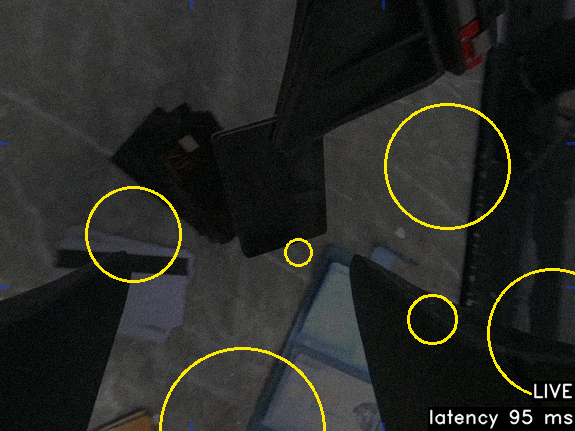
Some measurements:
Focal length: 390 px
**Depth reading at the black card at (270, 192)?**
roughly 8.5 in

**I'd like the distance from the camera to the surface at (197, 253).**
roughly 11.0 in

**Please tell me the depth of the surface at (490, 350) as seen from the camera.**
roughly 2.6 in

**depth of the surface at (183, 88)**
roughly 11.1 in

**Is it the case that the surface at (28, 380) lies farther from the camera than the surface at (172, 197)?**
no

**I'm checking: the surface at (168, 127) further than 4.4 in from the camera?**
yes

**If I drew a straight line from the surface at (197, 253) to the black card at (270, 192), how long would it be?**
roughly 3.7 in

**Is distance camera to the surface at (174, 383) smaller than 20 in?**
yes

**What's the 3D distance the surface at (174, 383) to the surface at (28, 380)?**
roughly 8.2 in

